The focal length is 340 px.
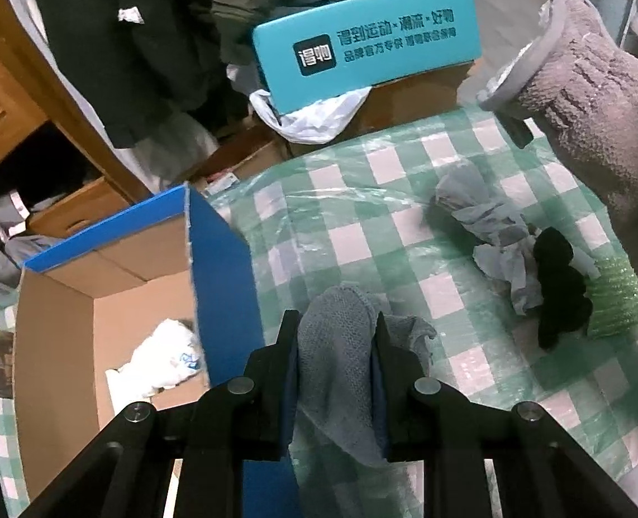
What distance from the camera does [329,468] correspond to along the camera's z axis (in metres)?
0.229

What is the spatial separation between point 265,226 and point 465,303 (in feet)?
0.648

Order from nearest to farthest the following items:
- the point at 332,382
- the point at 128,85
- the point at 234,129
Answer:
the point at 332,382
the point at 128,85
the point at 234,129

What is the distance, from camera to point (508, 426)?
6.9cm

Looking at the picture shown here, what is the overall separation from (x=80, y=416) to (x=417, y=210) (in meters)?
0.410

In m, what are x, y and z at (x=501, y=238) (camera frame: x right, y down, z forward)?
(0.153, -0.015, 0.257)

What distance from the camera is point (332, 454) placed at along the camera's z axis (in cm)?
23.3

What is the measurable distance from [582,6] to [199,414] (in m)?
0.179

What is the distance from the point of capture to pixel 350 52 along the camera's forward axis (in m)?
0.413

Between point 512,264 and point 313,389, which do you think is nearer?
point 313,389

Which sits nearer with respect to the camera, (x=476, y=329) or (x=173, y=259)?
(x=476, y=329)

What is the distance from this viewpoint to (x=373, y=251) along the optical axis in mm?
300

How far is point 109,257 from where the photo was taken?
282 mm

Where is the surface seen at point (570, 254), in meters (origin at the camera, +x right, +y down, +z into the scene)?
(0.195, 0.000, 0.214)

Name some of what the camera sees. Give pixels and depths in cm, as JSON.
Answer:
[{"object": "open cardboard box", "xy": [220, 279], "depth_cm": 23.5}, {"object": "teal box", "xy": [365, 44], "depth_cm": 40.9}, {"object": "crumpled pale plastic bag", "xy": [489, 219], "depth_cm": 25.7}, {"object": "blue-grey knit cloth", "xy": [338, 358], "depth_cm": 10.0}, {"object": "bench", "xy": [371, 202], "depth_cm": 31.9}]

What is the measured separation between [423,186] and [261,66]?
27.9 cm

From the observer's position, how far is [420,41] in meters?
0.415

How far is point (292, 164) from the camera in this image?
34.0 centimetres
